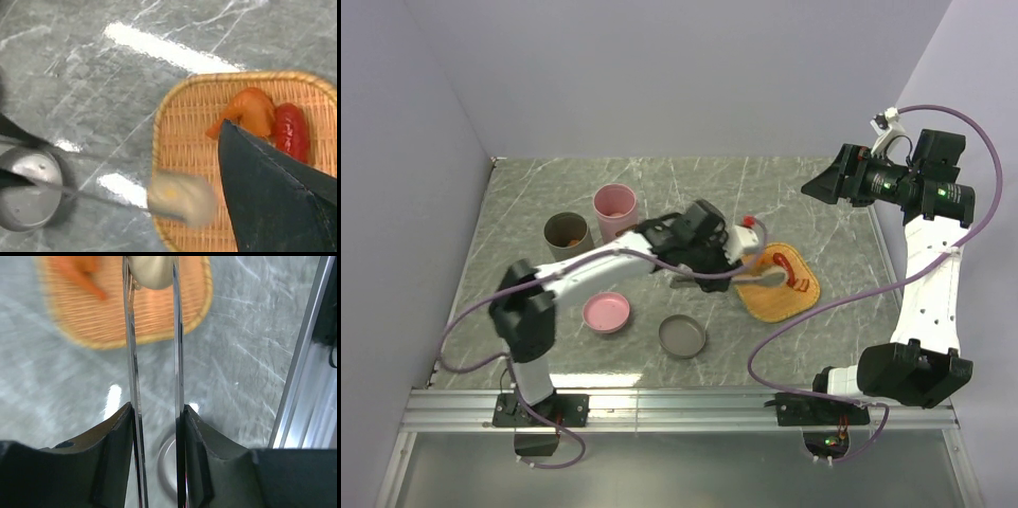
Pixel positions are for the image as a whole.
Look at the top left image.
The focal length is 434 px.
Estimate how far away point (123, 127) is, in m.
0.532
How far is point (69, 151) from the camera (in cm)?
56.5
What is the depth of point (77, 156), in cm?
55.7
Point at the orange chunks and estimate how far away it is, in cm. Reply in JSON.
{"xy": [248, 111], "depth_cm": 42.7}
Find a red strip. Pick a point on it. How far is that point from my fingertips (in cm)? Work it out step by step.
Where the fingertips would meet: at (91, 131), depth ≈ 14.9 cm
Red strip: at (289, 128), depth ≈ 40.4 cm
Forward = object depth - fingertip depth = 40.4 - 14.9 = 25.5 cm
Right of the fingertips ≈ 17.6 cm
Down from the fingertips ≈ 2.9 cm
Total distance = √(forward² + right² + down²) = √(25.5² + 17.6² + 2.9²) = 31.1 cm
